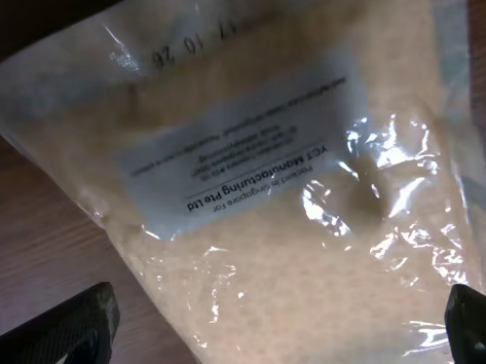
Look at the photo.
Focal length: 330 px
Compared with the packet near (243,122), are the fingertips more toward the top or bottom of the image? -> Bottom.
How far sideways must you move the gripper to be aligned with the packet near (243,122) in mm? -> 12 millimetres left.
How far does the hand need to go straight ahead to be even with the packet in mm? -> 24 millimetres.
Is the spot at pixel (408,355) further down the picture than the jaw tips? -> Yes.
